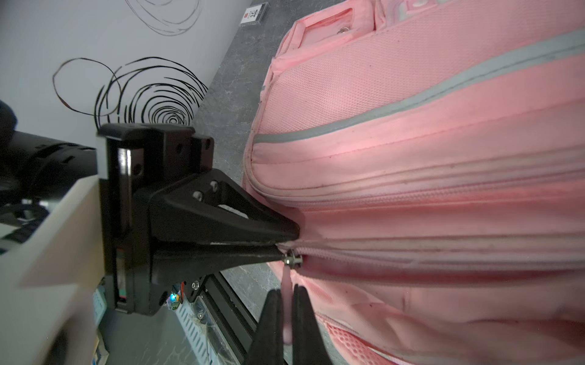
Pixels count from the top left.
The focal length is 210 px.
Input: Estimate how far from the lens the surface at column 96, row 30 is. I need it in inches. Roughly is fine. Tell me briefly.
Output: The surface at column 96, row 30 sits about 18 inches away.
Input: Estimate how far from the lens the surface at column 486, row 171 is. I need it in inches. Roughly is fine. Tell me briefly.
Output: The surface at column 486, row 171 sits about 3 inches away.
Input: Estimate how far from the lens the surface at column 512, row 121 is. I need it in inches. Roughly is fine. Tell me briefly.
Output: The surface at column 512, row 121 sits about 3 inches away.
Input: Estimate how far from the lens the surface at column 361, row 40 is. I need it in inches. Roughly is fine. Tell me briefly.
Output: The surface at column 361, row 40 sits about 6 inches away.
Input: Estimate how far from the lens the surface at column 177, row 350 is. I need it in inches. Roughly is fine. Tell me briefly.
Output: The surface at column 177, row 350 sits about 15 inches away.
